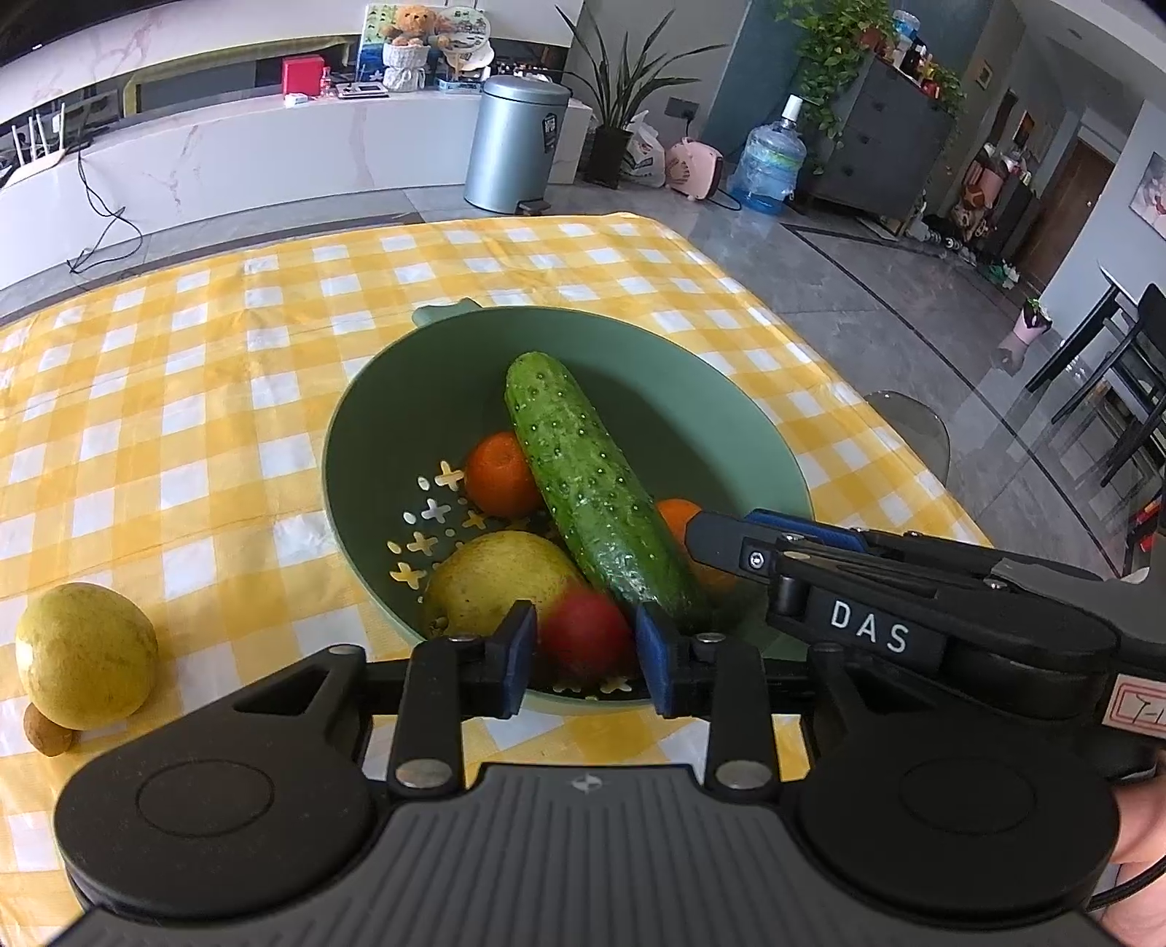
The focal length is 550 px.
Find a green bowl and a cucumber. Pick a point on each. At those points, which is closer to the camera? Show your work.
Green bowl: pixel (698, 442), depth ~ 27.8 cm
Cucumber: pixel (617, 537), depth ~ 19.3 cm
Depths: 19.3 < 27.8
Closer to the camera: cucumber
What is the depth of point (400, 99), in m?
1.19
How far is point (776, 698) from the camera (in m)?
0.09
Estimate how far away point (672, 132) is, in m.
1.99
